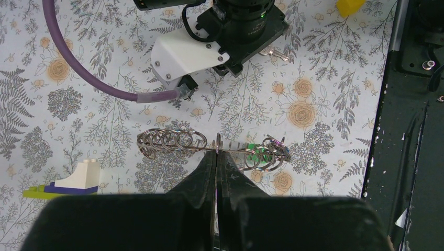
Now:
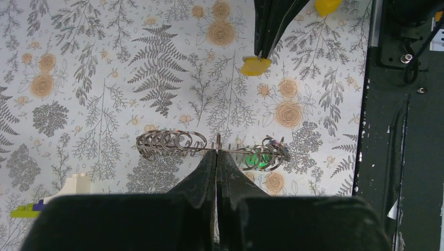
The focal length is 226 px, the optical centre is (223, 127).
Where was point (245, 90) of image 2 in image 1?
[259, 87]
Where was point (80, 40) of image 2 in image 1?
[98, 26]
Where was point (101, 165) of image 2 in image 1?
[111, 152]
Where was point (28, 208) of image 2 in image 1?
[39, 189]
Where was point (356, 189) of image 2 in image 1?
[365, 194]
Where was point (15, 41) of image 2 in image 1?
[34, 24]
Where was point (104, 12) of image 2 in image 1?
[123, 0]
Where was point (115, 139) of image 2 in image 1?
[126, 128]
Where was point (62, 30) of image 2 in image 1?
[80, 15]
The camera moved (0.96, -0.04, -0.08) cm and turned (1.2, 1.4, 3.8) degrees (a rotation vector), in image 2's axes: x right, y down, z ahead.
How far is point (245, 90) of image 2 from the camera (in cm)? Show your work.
In image 1: (259, 87)
Lens distortion: small
With the camera's turn undone = (259, 87) rotated by (-1.2, -1.4, -3.8) degrees = (251, 90)
Parallax in x = 251 - 245 = 6 px, too small to triangulate
Depth ~ 35.7 cm
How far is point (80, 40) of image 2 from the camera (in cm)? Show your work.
In image 1: (98, 26)
Lens distortion: small
With the camera's turn undone = (98, 26) rotated by (-1.2, -1.4, -3.8) degrees = (85, 39)
Parallax in x = 85 - 80 = 5 px, too small to triangulate
Depth ~ 38.2 cm
